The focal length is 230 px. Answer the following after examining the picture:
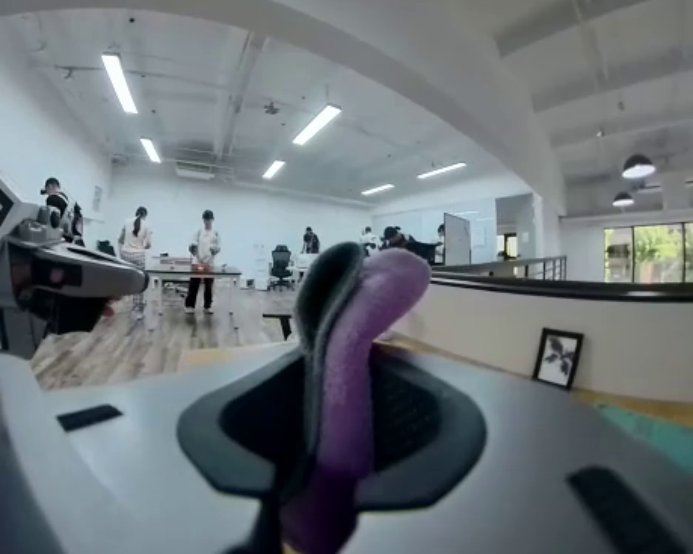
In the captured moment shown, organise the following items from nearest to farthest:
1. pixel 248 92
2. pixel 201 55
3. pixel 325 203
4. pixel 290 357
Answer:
pixel 290 357, pixel 201 55, pixel 248 92, pixel 325 203

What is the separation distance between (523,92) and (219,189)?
6.517 metres

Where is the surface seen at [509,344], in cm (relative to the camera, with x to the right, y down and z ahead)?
(48.6, 22.2, 61.5)

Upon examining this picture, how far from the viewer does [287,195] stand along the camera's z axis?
5394mm

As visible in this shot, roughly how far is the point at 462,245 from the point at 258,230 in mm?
4546

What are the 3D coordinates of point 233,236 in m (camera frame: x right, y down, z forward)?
(-2.743, -0.914, 5.048)

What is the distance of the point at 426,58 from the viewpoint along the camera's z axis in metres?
1.037

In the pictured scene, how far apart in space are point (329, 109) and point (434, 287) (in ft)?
8.504

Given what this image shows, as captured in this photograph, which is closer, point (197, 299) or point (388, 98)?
point (388, 98)

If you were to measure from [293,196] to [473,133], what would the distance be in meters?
4.618

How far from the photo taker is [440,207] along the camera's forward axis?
523.9 cm

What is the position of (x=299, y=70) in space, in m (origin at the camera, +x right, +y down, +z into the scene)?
(-0.626, -2.789, 2.250)

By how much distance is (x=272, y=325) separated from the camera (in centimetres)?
318.8

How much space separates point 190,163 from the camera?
4040mm

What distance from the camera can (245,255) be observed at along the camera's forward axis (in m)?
5.236

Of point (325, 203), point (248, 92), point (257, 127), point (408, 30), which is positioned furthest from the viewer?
point (325, 203)

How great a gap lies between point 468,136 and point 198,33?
315.9 centimetres

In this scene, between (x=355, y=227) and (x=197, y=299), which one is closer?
(x=197, y=299)

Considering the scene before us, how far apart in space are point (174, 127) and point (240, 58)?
2280mm

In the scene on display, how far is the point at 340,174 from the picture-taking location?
540.3cm

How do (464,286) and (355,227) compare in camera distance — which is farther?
(355,227)

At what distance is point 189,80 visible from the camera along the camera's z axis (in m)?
1.948

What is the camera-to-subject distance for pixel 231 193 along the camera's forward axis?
4.895m
